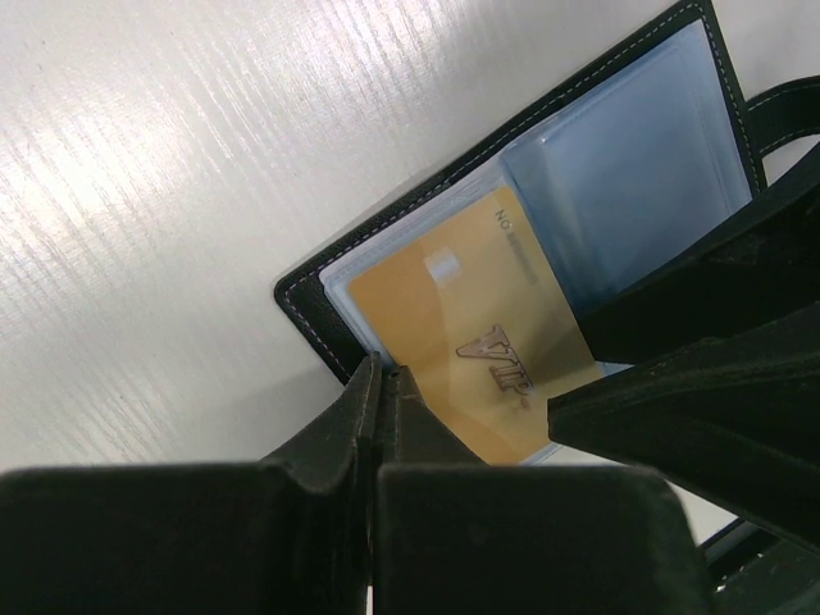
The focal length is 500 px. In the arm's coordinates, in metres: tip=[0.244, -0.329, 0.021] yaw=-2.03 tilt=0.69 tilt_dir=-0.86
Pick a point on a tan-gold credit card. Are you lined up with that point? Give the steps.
Tan-gold credit card: pixel (468, 308)
Going straight down, the gripper lands at: (388, 372)
Offset right in the picture ≈ 0.024 m
Offset up in the picture ≈ 0.020 m
Picture right, in the arm's axes = (cos(yaw), sin(yaw)) = (cos(-2.03), sin(-2.03)) = (-0.443, -0.896)
Picture up, in the arm's axes = (-sin(yaw), cos(yaw)) = (0.896, -0.443)
Move = offset right × picture right + offset up × picture up = 0.024 × (-0.443, -0.896) + 0.020 × (0.896, -0.443) = (0.007, -0.030) m
Goal = tip + move = (0.244, -0.329) + (0.007, -0.030) = (0.251, -0.359) m
Distance to move = √(0.007² + (-0.030)²) = 0.031 m
Lined up (within 0.02 m)? 0.031 ≥ 0.02, so no
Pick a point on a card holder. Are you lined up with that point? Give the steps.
Card holder: pixel (514, 153)
Going straight down, the gripper lands at: (388, 372)
Offset right in the picture ≈ 0.039 m
Offset up in the picture ≈ 0.064 m
Picture right, in the arm's axes = (cos(yaw), sin(yaw)) = (cos(-2.03), sin(-2.03)) = (-0.443, -0.896)
Picture up, in the arm's axes = (-sin(yaw), cos(yaw)) = (0.896, -0.443)
Move = offset right × picture right + offset up × picture up = 0.039 × (-0.443, -0.896) + 0.064 × (0.896, -0.443) = (0.040, -0.063) m
Goal = tip + move = (0.244, -0.329) + (0.040, -0.063) = (0.284, -0.392) m
Distance to move = √(0.040² + (-0.063)²) = 0.075 m
Lined up (within 0.02 m)? 0.075 ≥ 0.02, so no
